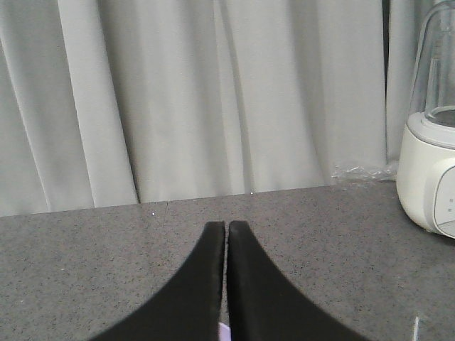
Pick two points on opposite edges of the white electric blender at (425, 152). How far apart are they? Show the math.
True span ≈ 33.8 cm
Opposite edges: (425, 18), (425, 228)
Span in the image = 228 - 18 = 210 px
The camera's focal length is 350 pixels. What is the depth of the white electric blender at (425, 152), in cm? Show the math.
Depth = focal length · true span / span in the image = 350 · 33.8 / 210 = 56.3 cm
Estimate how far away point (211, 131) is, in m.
0.746
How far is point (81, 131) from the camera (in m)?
0.713
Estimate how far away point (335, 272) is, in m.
0.538
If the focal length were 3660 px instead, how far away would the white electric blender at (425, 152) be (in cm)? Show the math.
Depth = focal length · true span / span in the image = 3660 · 33.8 / 210 = 589.1 cm
